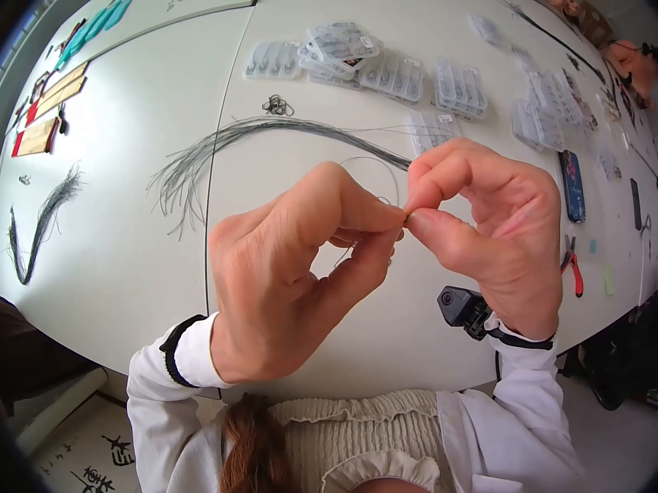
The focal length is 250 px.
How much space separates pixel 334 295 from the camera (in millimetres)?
99

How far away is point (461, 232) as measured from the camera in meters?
0.09

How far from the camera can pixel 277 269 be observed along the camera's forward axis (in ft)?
0.24

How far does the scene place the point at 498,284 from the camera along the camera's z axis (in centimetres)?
8.7

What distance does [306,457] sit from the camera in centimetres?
14.9

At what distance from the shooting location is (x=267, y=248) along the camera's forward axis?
73 millimetres

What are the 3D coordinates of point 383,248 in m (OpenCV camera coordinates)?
(0.022, 0.001, 0.098)

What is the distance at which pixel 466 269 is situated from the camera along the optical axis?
0.09 metres

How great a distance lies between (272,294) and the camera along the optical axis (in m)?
0.08

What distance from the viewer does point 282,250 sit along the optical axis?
73mm
